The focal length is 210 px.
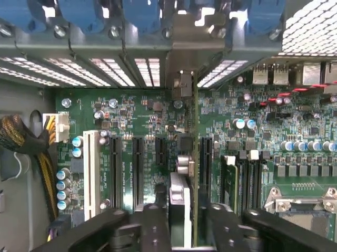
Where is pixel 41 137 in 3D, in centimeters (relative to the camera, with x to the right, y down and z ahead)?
(-8.8, 0.6, 14.2)

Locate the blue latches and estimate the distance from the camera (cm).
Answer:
(84,13), 6.6 cm

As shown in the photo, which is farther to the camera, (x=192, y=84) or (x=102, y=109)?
(x=102, y=109)

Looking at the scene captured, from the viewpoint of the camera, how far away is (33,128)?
168 mm

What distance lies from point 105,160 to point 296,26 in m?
0.170

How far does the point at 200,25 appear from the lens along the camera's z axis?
7.6 cm

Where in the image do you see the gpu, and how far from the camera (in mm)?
(194, 157), 121 mm

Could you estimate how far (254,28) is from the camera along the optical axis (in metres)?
0.074

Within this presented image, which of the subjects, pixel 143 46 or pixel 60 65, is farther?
pixel 60 65

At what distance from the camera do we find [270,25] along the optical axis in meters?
0.072

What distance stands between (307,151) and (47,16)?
0.223m

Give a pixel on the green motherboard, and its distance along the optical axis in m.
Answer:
[131,115], 0.189 m

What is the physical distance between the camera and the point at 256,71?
0.572ft

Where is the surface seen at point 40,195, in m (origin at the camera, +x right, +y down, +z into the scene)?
(-0.110, 0.058, 0.177)

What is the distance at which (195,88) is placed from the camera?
118 mm

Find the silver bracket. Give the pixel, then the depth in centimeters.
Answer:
[198,34], 7.7 centimeters

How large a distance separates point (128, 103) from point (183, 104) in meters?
0.050

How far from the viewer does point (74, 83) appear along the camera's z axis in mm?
159

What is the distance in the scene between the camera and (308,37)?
0.395 feet

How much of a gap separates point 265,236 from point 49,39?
12.0 centimetres

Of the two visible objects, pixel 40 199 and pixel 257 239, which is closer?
pixel 257 239
